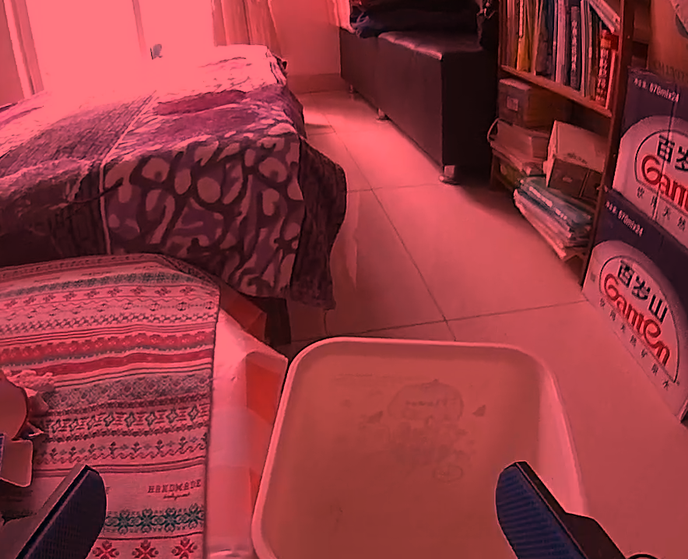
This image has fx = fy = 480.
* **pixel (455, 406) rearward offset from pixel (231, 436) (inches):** 4.2
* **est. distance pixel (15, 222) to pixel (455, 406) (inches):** 24.9
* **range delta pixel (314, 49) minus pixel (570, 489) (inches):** 83.5
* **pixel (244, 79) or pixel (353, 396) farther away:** pixel (244, 79)
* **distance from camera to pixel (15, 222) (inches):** 22.7
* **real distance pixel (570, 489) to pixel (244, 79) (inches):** 40.0
